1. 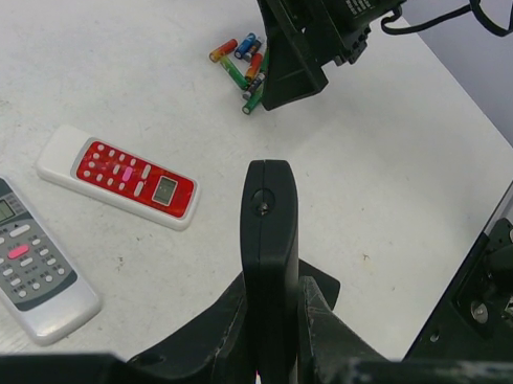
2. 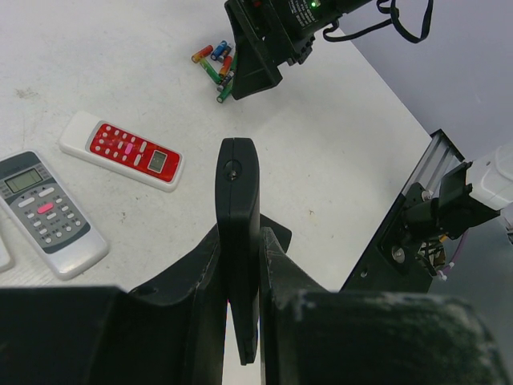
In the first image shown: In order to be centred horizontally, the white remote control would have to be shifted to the right.
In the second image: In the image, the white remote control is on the left.
